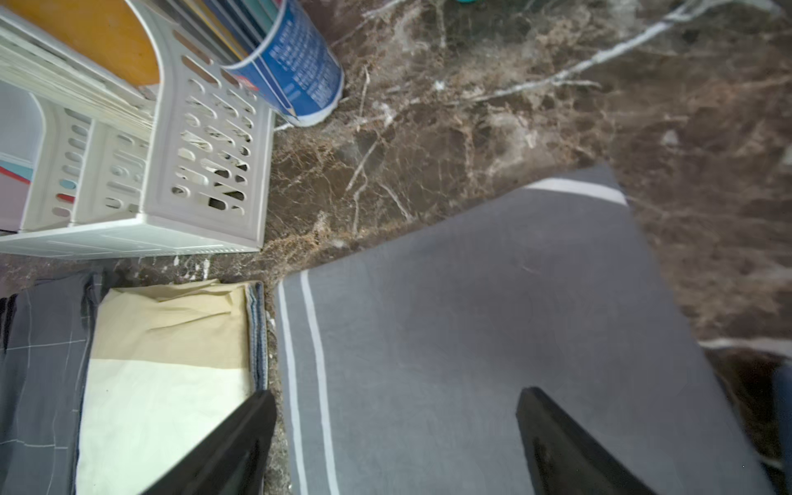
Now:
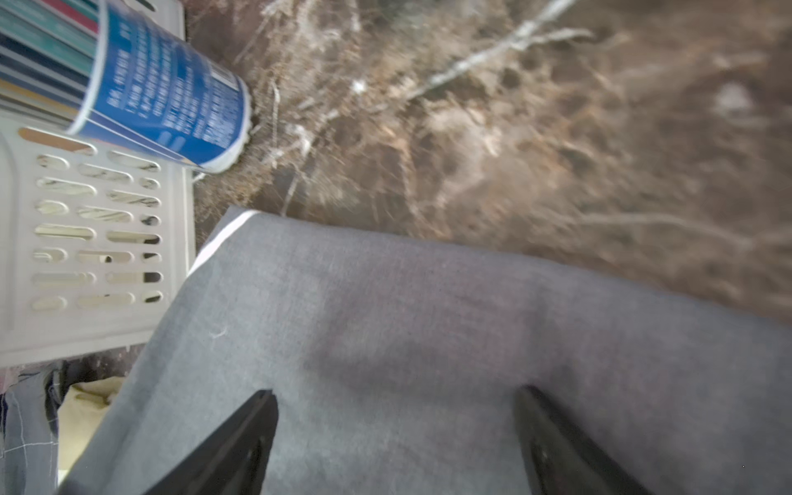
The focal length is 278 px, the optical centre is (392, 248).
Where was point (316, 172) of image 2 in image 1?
[395, 139]
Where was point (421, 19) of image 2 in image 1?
[493, 51]
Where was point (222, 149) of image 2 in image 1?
[319, 108]
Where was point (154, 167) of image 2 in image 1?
[251, 111]
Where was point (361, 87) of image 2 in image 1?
[441, 86]
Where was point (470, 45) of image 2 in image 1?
[524, 76]
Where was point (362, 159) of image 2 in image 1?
[434, 136]
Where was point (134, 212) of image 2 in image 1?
[235, 141]
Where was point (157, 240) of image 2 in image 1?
[246, 168]
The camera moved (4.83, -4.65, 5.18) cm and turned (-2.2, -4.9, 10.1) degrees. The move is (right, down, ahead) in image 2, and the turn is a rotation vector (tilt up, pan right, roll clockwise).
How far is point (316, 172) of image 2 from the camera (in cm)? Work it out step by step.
Match in image 1: (395, 139)
Lens distortion: small
Corrected for the turn = (395, 139) rotated by (2.2, 4.9, -10.1) degrees = (398, 125)
Disparity in x = 398 − 316 = 82 px
Pixels from centre = 398 − 392 = 6 px
Depth = (focal length × move right − pixels from centre × move ahead) / disparity = (278 × 4.83 − 6 × 5.18) / 82 = (1342.74 − 31.08) / 82 = 1311.66 / 82 = 16.0 cm
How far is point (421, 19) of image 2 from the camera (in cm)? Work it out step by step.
Match in image 1: (493, 51)
Lens distortion: small, but non-square pixels can throw off triangulation
Depth ≈ 13.1 cm
